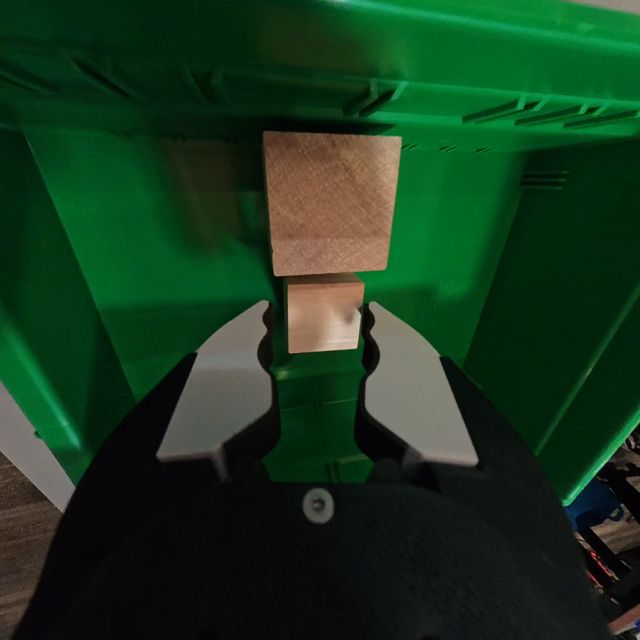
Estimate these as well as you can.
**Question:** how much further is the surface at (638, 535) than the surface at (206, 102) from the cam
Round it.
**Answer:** roughly 327 cm

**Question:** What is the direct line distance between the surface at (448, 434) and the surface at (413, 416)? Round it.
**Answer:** roughly 1 cm

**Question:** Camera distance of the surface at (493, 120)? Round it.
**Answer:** roughly 10 cm

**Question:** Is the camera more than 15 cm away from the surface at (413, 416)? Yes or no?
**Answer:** no

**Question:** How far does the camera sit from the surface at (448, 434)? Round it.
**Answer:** roughly 7 cm

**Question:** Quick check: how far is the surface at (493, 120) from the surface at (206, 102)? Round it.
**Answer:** roughly 10 cm

